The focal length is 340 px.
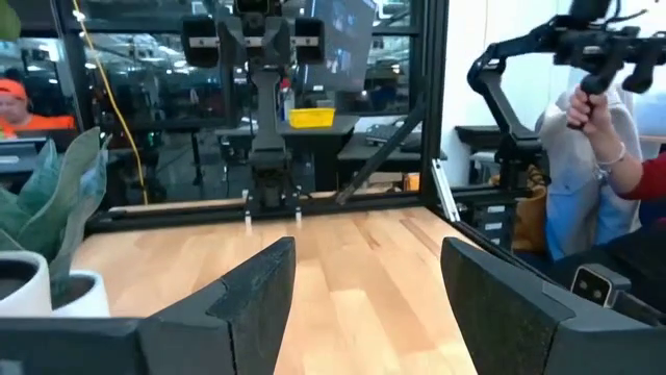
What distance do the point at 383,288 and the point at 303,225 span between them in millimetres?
273

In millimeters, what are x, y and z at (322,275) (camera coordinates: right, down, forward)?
(-21, 127, 511)

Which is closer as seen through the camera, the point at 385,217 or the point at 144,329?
the point at 144,329

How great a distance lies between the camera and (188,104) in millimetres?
3135

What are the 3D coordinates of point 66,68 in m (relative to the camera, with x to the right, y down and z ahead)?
(-2.014, -0.918, 2.486)

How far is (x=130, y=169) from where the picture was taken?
2.563 m

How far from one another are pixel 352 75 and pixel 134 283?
107.4 cm

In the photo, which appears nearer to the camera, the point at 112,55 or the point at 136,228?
the point at 136,228

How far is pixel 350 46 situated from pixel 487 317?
4.175 ft

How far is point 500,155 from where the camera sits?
2.793ft

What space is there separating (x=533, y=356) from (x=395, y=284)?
1.425 feet

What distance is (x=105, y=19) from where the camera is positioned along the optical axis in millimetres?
2846

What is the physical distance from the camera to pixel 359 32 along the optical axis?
127.1cm

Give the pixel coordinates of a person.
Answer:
(614, 156)

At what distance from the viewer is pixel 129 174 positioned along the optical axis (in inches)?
102.94

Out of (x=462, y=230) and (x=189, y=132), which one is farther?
(x=189, y=132)

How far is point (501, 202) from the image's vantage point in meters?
0.846

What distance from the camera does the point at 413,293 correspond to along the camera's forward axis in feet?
1.516
